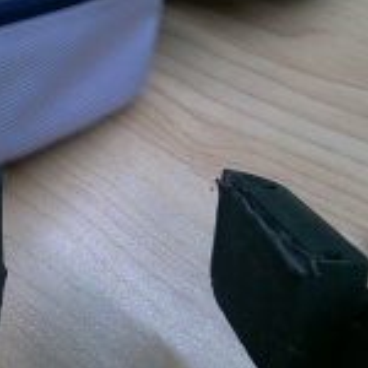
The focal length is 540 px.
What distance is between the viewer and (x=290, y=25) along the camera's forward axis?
0.664 feet

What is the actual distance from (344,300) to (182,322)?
2.29 inches

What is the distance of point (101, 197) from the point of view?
0.467 feet

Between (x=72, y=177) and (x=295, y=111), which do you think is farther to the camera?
(x=295, y=111)

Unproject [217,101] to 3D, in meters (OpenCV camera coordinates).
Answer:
(0.009, -0.026, 0.172)

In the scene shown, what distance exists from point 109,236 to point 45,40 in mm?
51

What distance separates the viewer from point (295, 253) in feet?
0.254

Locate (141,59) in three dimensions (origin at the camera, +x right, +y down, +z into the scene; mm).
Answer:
(-13, -35, 154)

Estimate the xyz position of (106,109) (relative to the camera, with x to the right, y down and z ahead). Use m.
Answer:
(-0.023, -0.022, 0.153)

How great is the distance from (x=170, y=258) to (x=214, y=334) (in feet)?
0.069

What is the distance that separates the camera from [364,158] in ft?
0.556

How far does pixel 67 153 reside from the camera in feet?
0.488

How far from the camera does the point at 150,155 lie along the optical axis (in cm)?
15.4

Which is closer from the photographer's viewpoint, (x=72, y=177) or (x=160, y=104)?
(x=72, y=177)

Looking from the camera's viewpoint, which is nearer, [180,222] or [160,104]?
[180,222]

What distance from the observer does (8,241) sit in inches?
5.07

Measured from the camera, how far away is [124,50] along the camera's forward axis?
0.475 feet

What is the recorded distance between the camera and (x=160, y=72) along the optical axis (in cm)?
17.5

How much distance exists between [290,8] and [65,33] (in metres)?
0.111

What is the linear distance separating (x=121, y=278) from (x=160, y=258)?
0.012m

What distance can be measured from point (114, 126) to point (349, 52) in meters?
0.090
